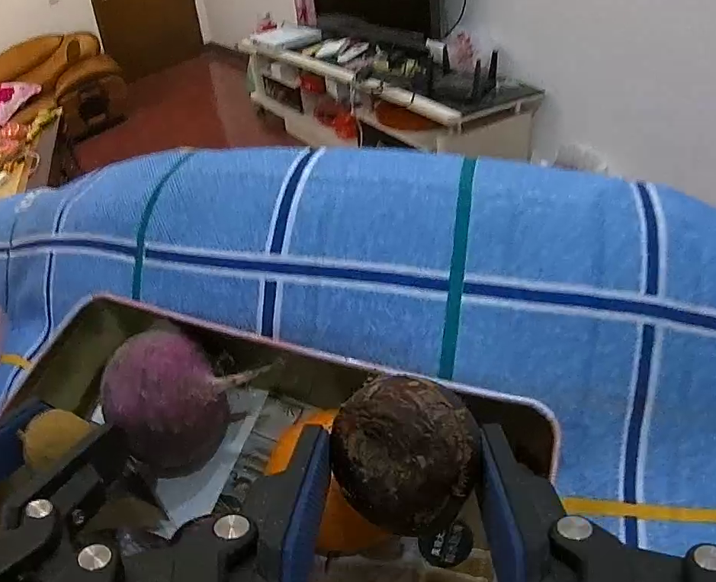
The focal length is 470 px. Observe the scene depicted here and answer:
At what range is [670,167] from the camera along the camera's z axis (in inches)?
40.16

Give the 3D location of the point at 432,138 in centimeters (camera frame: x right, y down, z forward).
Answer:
(20.6, -43.6, 127.5)

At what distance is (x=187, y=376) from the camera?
15.6 cm

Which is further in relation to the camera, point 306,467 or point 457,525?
point 457,525

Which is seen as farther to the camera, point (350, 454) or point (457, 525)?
point (457, 525)

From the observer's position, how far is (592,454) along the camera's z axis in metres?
0.156

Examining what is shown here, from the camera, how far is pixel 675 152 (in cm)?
98.7

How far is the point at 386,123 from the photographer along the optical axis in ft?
4.712

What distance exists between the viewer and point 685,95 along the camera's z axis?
2.897ft

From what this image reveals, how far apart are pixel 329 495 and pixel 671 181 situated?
1.296 meters

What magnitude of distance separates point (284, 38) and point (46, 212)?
6.360ft

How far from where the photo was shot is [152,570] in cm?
6.9

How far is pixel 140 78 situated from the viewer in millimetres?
3498

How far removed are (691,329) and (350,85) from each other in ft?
5.168

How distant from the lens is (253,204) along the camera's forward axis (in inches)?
8.29

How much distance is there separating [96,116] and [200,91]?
2.426 ft

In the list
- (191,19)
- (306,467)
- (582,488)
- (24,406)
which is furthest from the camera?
(191,19)

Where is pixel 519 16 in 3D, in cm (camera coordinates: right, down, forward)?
(46.6, -84.1, 118.4)

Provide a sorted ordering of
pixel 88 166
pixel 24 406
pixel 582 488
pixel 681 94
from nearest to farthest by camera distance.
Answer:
pixel 24 406 < pixel 582 488 < pixel 681 94 < pixel 88 166

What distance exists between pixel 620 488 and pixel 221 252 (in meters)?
0.195

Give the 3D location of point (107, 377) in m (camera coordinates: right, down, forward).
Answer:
(-0.093, 0.030, 0.152)

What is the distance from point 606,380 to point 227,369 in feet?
0.474

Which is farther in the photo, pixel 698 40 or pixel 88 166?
pixel 88 166
